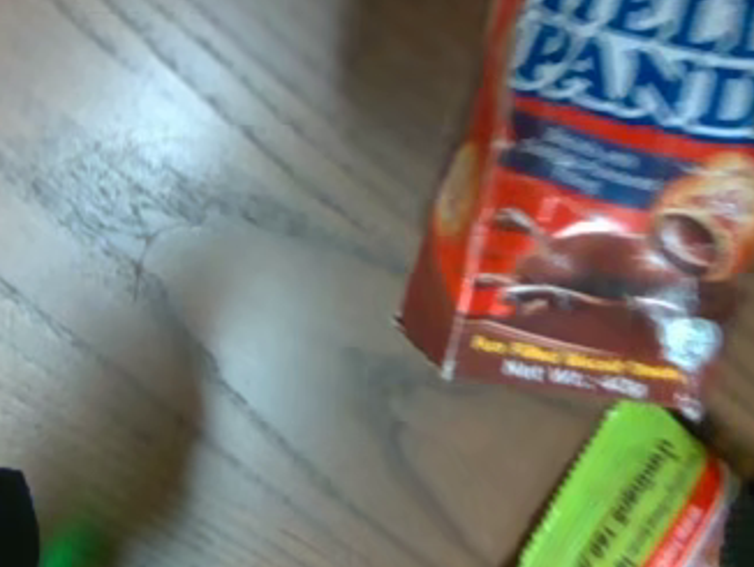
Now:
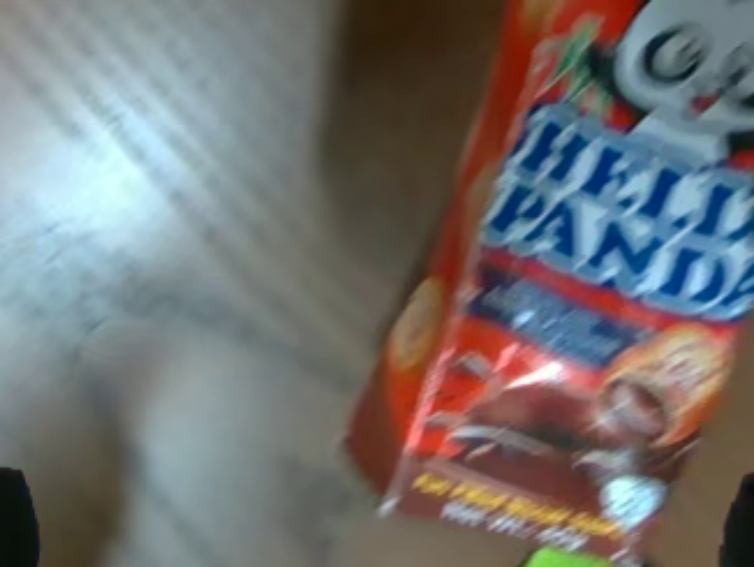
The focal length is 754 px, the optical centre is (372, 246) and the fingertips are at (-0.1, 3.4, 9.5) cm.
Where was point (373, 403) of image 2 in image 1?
[423, 277]
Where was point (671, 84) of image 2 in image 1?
out of view
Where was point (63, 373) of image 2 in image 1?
[129, 286]
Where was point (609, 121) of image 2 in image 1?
out of view
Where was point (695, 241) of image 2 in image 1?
[731, 63]
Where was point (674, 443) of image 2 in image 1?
[729, 279]
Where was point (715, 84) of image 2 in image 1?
out of view
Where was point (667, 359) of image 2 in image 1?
[714, 190]
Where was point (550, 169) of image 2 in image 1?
[575, 7]
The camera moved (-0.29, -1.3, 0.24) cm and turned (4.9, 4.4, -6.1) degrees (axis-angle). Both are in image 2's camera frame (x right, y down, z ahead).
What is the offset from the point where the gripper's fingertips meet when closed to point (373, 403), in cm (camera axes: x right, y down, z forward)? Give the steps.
Match in image 1: (423, 277)
Lens distortion: small
Corrected for the turn = (423, 277) rotated by (-4.9, -4.4, 6.1) degrees = (358, 344)
Parallax in y = 344 - 403 = -59 px
Pixels from centre = 344 - 246 = 98 px
Depth = (focal length * move down - pixels from centre * move ahead) / parallax = (754 * (-1.3) - 98 * 0.24) / (-59) = (-980.2 - 23.52) / (-59) = -1003.72 / (-59) = 17.0 cm
Right of the camera = (x - centre x) * depth / focal length = (373 - 372) * 17.0 / 754 = 0.0 cm
Down from the camera = (y - centre y) * depth / focal length = (403 - 246) * 17.0 / 754 = 3.5 cm
Offset = (right, down, depth) - fingertips = (0.0, 3.5, 17.0) - (-0.1, 3.4, 9.5) = (0.1, 0.1, 7.5) cm
Would closing now pinch that exact spot? no
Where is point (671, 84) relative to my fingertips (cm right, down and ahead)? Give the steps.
Match in image 1: out of view, so can't triangulate
Estimated depth ~ 12.4 cm
Right of the camera = (x - centre x) * depth / focal length = (671 - 372) * 12.4 / 754 = 4.9 cm
Down from the camera = (y - centre y) * depth / focal length = (84 - 246) * 12.4 / 754 = -2.7 cm
Offset = (right, down, depth) - fingertips = (4.9, -2.7, 12.4) - (-0.1, 3.4, 9.5) = (5.0, -6.1, 2.9) cm
Would closing now pinch that exact spot? no
